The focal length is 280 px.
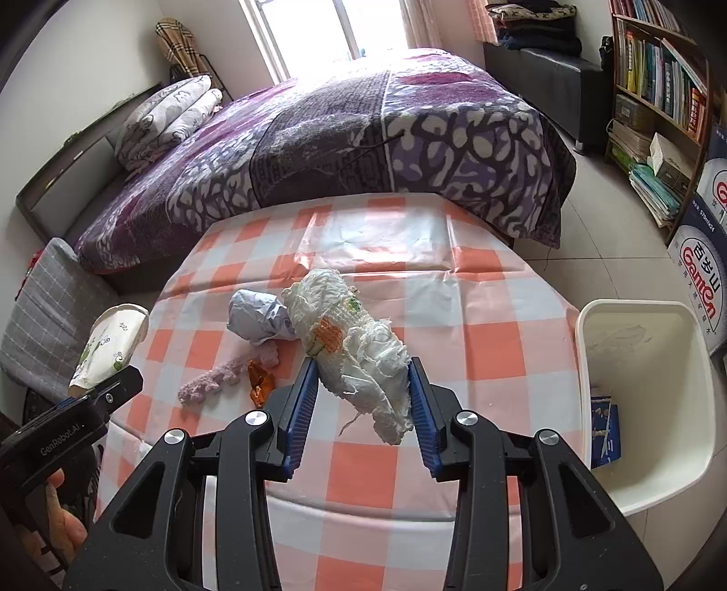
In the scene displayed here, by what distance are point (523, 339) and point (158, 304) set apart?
554 mm

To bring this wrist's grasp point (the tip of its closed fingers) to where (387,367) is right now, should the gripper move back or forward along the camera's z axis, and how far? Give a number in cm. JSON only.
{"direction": "back", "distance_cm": 2.2}

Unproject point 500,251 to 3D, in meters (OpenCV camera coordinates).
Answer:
(0.168, -0.056, 0.311)

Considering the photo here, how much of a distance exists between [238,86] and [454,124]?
258.4 centimetres

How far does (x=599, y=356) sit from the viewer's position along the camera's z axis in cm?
28.3

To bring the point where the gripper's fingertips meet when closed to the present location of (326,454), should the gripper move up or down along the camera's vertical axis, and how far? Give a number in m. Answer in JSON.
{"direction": "down", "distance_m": 0.100}

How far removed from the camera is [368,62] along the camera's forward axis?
0.963m

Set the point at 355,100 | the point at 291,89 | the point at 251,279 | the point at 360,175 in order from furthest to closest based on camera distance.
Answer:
the point at 291,89 > the point at 355,100 > the point at 360,175 > the point at 251,279

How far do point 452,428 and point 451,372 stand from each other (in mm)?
167

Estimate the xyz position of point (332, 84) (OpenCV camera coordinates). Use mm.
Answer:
(-102, -689, 716)

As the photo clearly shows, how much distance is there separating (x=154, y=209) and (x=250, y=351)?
584 millimetres

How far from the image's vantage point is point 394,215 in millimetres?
372

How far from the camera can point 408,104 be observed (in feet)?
1.364

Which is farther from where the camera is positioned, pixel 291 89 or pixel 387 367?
pixel 291 89

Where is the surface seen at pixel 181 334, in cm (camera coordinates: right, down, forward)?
(-26.4, 5.5, 34.3)

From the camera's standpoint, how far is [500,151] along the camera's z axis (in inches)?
13.84

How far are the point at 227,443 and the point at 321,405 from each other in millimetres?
191

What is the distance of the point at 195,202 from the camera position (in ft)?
1.717

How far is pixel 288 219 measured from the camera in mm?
427

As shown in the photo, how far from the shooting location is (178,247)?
62.3cm

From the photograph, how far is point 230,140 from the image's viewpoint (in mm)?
598

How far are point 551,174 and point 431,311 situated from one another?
1.106 ft

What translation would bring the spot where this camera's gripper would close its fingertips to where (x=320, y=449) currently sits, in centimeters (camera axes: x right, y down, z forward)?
(-3.9, 9.7, 8.9)

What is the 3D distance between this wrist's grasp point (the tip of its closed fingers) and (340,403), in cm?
12.8

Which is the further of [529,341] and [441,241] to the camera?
[441,241]

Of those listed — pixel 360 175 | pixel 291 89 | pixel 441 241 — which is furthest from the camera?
pixel 291 89

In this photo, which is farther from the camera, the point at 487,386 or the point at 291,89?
the point at 291,89
